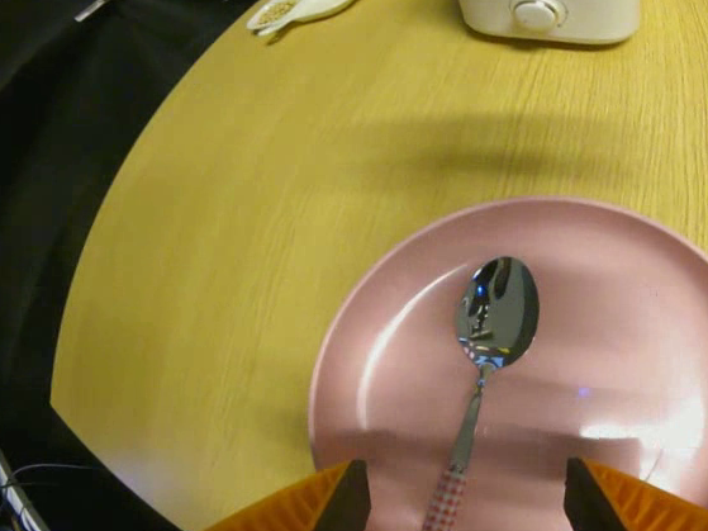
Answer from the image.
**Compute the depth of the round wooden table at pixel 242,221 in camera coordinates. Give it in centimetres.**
Approximately 28.2 cm

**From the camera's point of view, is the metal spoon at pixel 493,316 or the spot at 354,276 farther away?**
The spot at 354,276

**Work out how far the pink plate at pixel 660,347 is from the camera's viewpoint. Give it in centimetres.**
Approximately 14.0 cm

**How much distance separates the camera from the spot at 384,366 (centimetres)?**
Approximately 19.2 cm

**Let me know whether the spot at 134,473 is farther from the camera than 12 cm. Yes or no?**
Yes

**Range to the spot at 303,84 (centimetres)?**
Approximately 32.3 cm

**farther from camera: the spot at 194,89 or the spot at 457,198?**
The spot at 194,89

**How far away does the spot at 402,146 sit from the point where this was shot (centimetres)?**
Approximately 24.7 cm

